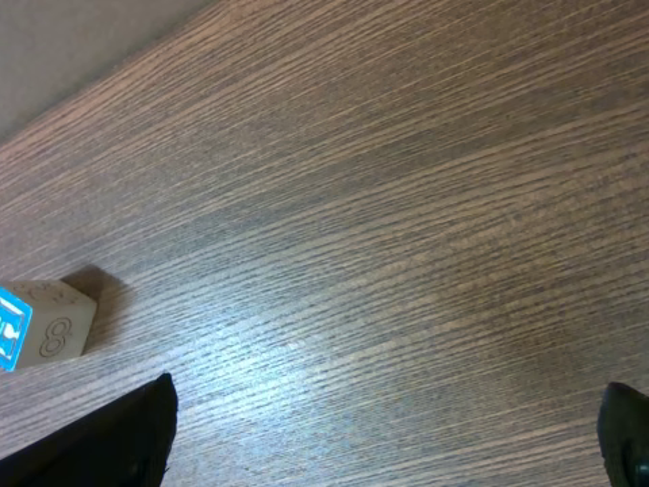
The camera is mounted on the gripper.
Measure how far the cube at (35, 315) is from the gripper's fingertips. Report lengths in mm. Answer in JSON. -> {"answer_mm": 166}
